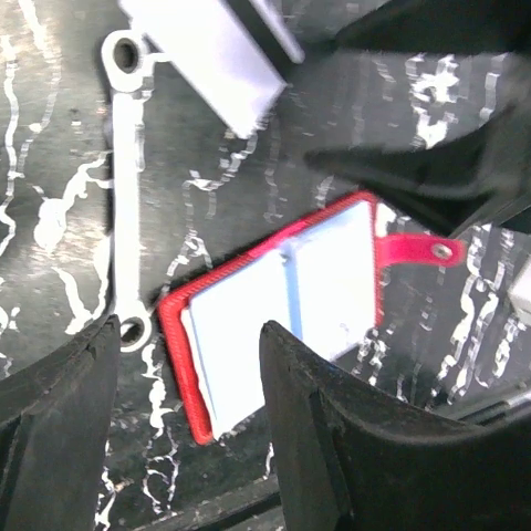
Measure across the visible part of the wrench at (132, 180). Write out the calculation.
Physical span ≈ 14.2 cm
Edges: (125, 30), (140, 346)
Span in pixels = sqrt((140 - 125)^2 + (346 - 30)^2) = 316 px
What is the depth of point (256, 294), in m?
0.259
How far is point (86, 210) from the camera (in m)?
0.204
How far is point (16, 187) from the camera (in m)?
0.185
